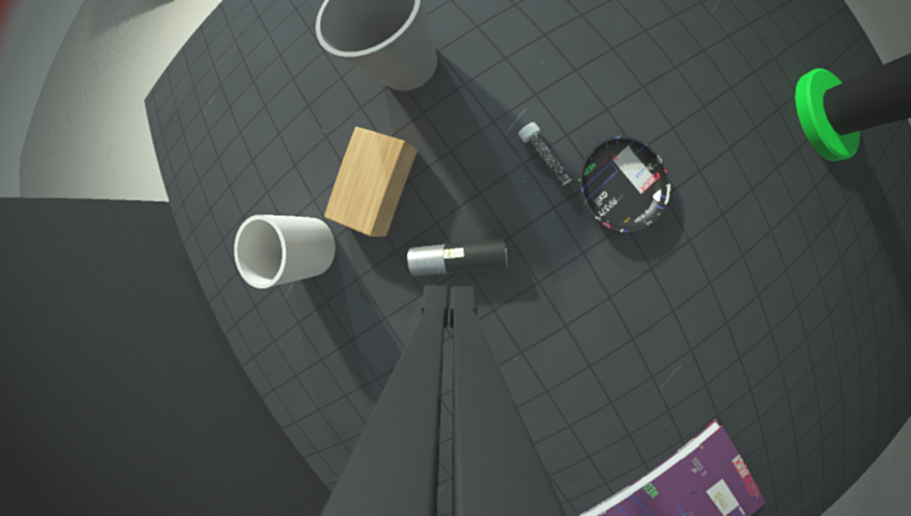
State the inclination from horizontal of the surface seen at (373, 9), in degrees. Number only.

83

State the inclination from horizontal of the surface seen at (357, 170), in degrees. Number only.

0

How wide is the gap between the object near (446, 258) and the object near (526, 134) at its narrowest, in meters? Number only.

0.06

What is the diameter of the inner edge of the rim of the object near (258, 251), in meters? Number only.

0.05

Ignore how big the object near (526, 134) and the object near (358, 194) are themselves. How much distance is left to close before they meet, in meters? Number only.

0.08

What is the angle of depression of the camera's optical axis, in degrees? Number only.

78

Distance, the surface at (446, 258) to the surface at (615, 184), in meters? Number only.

0.13

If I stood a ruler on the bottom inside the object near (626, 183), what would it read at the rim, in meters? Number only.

0.01

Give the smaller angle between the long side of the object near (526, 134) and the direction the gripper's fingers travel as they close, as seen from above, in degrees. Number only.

53

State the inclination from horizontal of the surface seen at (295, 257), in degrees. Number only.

90

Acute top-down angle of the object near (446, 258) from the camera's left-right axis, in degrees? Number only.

6

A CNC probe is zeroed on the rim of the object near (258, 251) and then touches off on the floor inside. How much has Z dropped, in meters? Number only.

0.07

